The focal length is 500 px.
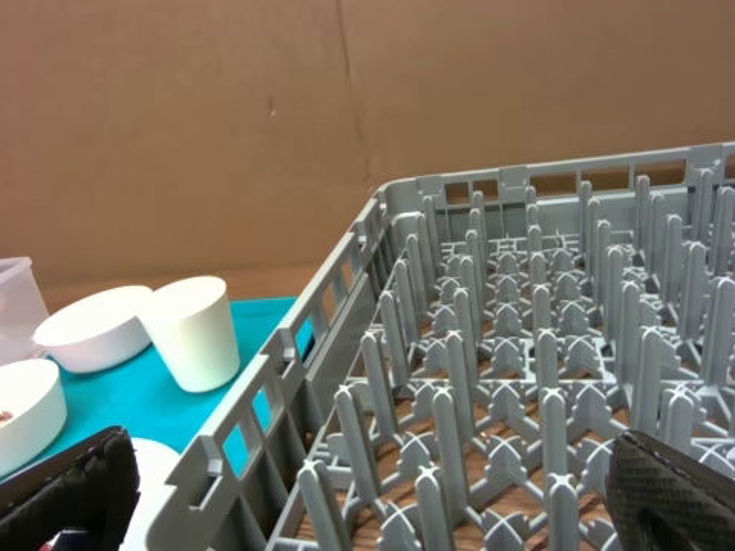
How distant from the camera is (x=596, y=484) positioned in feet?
0.901

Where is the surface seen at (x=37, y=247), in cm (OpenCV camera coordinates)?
(-52.7, -4.5, 79.3)

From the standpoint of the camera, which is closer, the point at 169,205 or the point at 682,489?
the point at 682,489

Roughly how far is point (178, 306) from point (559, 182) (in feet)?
1.372

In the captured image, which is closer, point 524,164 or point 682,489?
point 682,489

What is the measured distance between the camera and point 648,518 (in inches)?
3.24

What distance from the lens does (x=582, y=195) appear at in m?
0.525

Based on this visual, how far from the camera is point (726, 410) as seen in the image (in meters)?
0.301

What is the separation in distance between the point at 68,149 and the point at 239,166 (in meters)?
0.260

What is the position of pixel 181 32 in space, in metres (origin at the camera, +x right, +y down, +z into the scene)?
(-0.216, -0.282, 0.575)

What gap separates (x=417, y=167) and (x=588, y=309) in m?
0.258

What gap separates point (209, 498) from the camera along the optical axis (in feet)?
0.766

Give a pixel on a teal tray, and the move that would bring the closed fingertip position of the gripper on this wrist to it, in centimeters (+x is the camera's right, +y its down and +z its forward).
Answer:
(137, 401), offset (-20.9, 8.0, 35.5)

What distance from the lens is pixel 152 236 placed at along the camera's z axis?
0.726 metres

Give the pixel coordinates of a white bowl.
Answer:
[92,325]

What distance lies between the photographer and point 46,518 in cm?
7.1

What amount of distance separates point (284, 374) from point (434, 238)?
1.033 ft

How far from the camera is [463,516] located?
0.922 ft

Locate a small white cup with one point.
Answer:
(196, 332)

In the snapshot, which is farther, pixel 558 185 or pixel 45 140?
pixel 45 140
